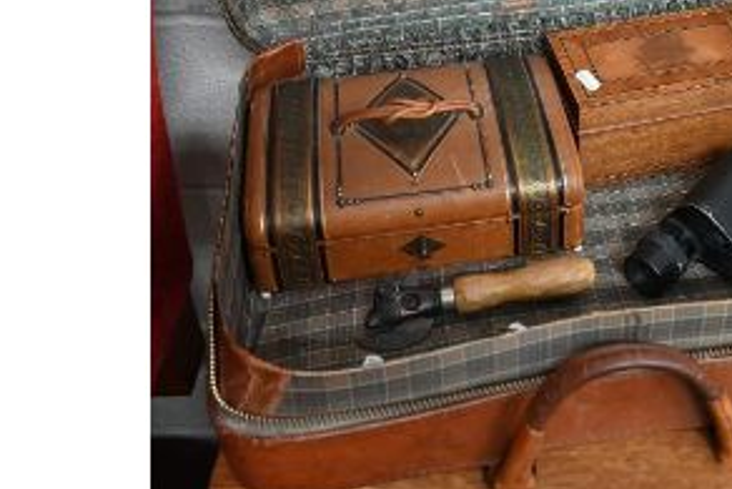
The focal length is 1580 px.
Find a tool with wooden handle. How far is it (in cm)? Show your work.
Position in the image: (467, 297)
Opposite edges: (364, 324), (592, 267)
Size in pixels = √((592 − 364)² + (324 − 267)²) = 235 px
Physical size ≈ 15.4 cm
Distance = focal length × physical size / size in pixels = 1580 × 15.4 / 235 = 103.5 cm
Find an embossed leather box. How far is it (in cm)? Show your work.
Position in the image: (407, 171)
Opposite edges: (244, 194), (575, 149)
Size in pixels = √((575 − 244)² + (194 − 149)²) = 334 px
Physical size ≈ 22.3 cm
Distance = focal length × physical size / size in pixels = 1580 × 22.3 / 334 = 105.5 cm
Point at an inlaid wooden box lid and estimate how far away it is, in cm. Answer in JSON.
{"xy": [668, 89], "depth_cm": 110.9}
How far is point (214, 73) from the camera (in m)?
1.326
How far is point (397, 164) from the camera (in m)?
1.050
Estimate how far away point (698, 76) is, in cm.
111.7
